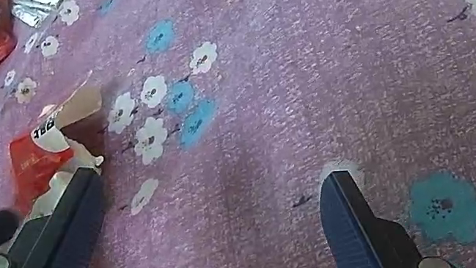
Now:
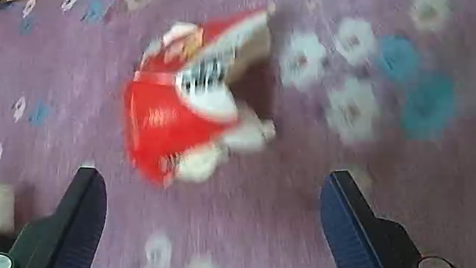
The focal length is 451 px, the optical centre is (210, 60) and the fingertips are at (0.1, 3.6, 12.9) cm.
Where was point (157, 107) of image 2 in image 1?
[25, 156]
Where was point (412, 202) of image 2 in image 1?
[184, 192]
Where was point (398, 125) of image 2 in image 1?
[177, 142]
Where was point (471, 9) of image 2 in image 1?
[230, 48]
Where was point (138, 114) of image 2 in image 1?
[11, 166]
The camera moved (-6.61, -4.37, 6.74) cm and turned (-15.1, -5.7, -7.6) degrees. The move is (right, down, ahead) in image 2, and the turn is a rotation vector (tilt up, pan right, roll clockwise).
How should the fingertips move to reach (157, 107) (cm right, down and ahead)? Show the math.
Match in image 1: (25, 156)
Lens distortion: too large to triangulate
Depth by eye ≈ 19.4 cm
Right of the camera = (x - centre x) * depth / focal length = (157 - 210) * 19.4 / 451 = -2.3 cm
Down from the camera = (y - centre y) * depth / focal length = (107 - 60) * 19.4 / 451 = 2.0 cm
Offset = (right, down, depth) - fingertips = (-2.3, 2.0, 19.4) - (0.1, 3.6, 12.9) = (-2.4, -1.6, 6.5) cm
Would closing now pinch that exact spot? no
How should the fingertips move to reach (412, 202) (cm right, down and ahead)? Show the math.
Match in image 1: (184, 192)
Lens distortion: too large to triangulate
Depth by eye ≈ 13.9 cm
Right of the camera ≈ 7.0 cm
Down from the camera ≈ 4.9 cm
Offset = (right, down, depth) - fingertips = (7.0, 4.9, 13.9) - (0.1, 3.6, 12.9) = (6.9, 1.3, 1.0) cm
Would closing now pinch that exact spot? no
